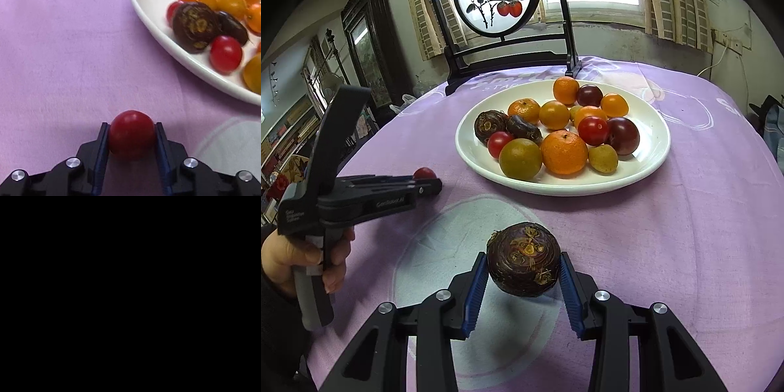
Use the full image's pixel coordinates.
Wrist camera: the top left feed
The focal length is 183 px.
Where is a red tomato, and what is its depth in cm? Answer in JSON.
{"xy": [132, 134], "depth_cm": 10.0}
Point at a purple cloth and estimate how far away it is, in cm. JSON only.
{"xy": [29, 54], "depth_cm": 15.9}
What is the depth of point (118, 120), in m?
0.11
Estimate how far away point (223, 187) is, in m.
0.07
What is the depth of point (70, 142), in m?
0.12
